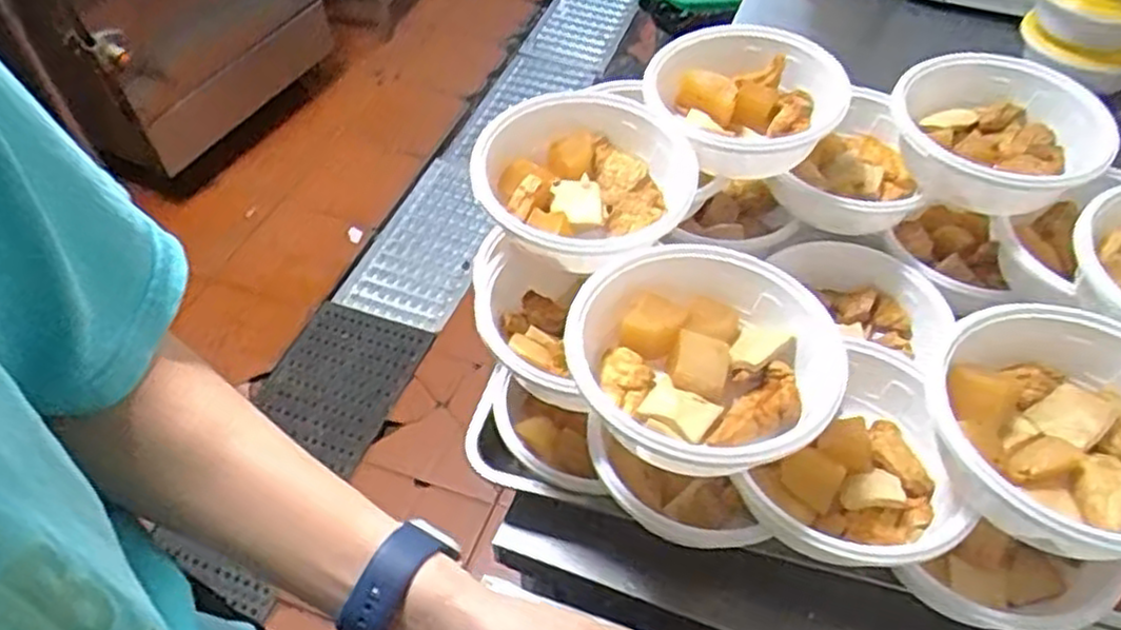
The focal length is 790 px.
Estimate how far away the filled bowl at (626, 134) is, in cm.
62.9
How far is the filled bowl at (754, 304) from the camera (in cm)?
51.1
